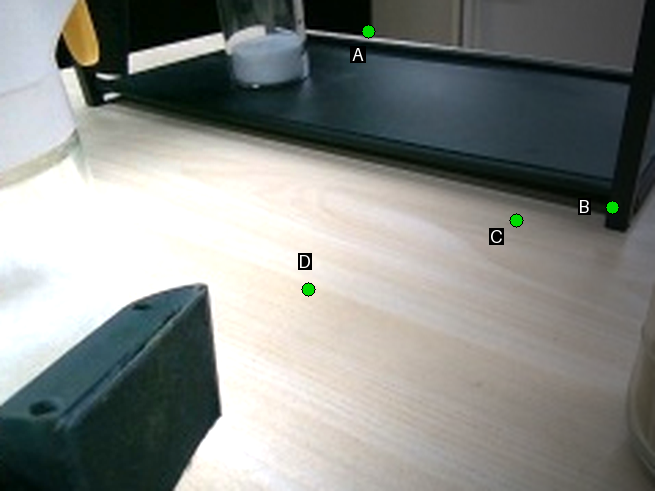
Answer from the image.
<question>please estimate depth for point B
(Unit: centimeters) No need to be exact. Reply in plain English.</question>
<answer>The distance from the camera to point B is 25 cm.</answer>
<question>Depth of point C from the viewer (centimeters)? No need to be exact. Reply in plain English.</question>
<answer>The distance from the camera to point C is 27 cm.</answer>
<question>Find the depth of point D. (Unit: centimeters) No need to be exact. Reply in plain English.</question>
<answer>The distance between the lens and point D is 24 cm.</answer>
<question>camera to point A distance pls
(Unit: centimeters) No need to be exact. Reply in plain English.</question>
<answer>From the viewpoint of this photo, point A is 155 cm away.</answer>
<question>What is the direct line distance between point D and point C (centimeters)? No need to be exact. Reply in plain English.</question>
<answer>The vector from point D to point C has a length of 11 cm.</answer>
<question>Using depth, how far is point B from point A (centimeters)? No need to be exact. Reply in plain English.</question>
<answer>Point A lies at a distance from point B of about 140 cm.</answer>
